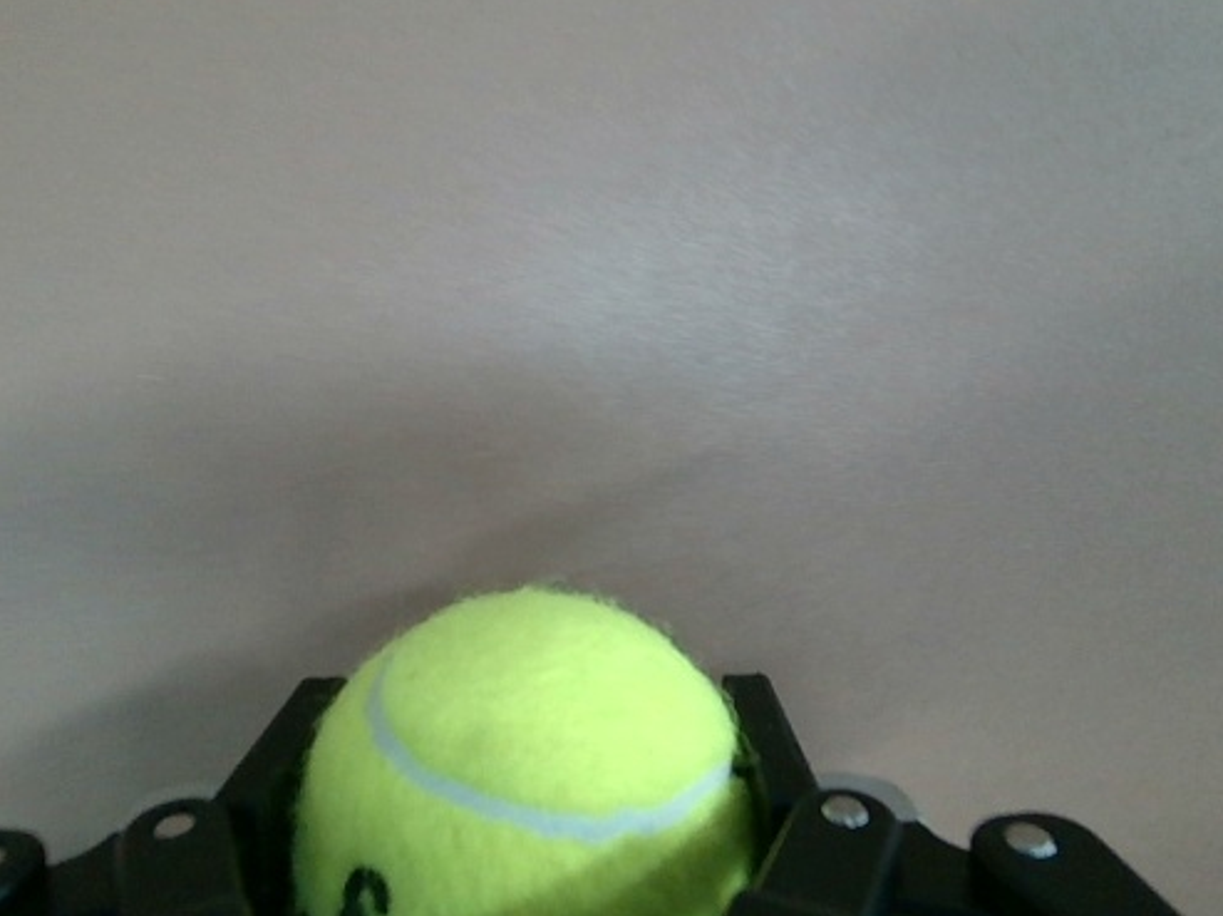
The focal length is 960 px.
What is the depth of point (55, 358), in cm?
19.0
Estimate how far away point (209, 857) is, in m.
0.105
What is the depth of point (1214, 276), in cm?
21.1
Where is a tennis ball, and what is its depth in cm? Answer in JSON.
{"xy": [519, 785], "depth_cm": 11.4}
